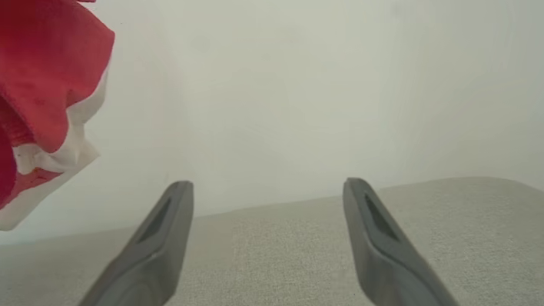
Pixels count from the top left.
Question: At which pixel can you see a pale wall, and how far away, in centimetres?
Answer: (404, 29), 54.4 centimeters

